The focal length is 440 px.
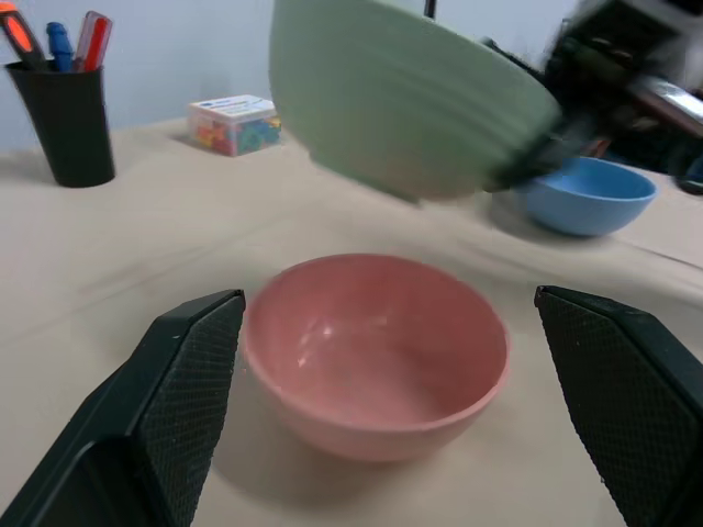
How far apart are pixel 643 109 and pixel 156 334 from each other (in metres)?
0.219

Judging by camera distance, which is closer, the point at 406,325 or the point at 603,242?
the point at 406,325

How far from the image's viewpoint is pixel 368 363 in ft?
0.867

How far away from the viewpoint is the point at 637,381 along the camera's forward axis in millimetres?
67

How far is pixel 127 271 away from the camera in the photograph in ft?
1.164

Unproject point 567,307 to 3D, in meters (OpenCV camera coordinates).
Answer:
(0.045, 0.009, 0.089)

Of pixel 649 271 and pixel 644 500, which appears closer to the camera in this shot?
pixel 644 500

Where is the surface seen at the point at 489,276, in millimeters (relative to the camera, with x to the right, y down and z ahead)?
(117, 8, 372)

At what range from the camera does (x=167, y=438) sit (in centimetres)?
6.2

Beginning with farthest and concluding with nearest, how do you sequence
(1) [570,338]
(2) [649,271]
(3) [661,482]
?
1. (2) [649,271]
2. (1) [570,338]
3. (3) [661,482]

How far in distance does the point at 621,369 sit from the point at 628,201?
0.382m

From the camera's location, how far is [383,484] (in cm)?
20.9

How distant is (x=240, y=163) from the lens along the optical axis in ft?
1.879

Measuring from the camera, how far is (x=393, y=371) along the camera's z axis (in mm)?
260

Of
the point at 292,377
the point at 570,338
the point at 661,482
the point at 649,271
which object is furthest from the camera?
the point at 649,271

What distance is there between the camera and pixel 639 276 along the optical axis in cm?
38.7

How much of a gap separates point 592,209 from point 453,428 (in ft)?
1.010

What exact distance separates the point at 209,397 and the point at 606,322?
0.237 ft

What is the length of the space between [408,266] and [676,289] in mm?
267

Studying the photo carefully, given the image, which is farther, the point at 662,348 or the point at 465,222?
the point at 465,222

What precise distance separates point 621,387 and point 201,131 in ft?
2.113

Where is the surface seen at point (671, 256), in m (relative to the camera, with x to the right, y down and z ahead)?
(0.313, -0.011, 0.420)

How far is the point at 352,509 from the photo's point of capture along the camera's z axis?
198mm
